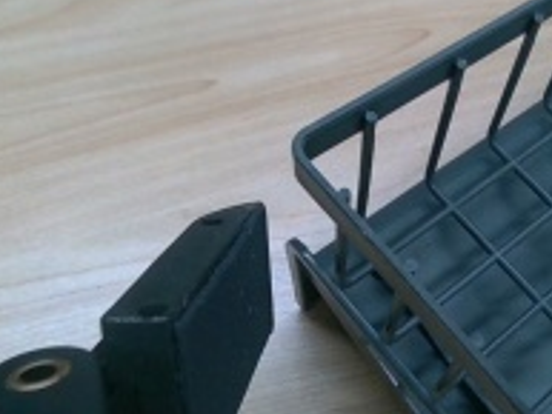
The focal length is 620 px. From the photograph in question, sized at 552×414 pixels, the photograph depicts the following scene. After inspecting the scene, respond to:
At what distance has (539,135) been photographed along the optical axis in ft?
0.811

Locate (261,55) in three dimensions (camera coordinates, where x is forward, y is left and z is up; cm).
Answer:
(27.6, 0.5, 6.6)

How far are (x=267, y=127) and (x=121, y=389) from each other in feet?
0.639

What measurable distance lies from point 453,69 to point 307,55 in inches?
4.90

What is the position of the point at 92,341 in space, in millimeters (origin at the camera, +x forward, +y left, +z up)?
(221, 59, -45)

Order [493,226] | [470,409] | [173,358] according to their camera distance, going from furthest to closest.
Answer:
[493,226], [470,409], [173,358]

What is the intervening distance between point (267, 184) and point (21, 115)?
10.0 centimetres

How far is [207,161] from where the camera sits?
0.252m

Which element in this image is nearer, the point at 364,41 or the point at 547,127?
the point at 547,127

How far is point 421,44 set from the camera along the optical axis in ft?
0.904

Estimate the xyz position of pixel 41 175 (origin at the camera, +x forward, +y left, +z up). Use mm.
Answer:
(253, 85, 12)

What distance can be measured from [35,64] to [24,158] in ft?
0.151

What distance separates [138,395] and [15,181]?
0.200m

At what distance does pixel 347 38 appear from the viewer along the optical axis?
27.8 centimetres

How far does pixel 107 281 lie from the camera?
9.08 inches

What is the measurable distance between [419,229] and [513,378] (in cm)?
6.3

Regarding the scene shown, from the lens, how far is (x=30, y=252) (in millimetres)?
238

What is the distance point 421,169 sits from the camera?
245 mm

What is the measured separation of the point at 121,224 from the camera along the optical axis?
241 millimetres

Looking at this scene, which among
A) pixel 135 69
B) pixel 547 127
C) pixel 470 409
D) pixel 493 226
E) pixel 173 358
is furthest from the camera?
pixel 135 69

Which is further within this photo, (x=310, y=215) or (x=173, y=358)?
(x=310, y=215)

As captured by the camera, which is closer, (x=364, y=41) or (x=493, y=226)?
(x=493, y=226)

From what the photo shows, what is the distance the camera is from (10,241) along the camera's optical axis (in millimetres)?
240
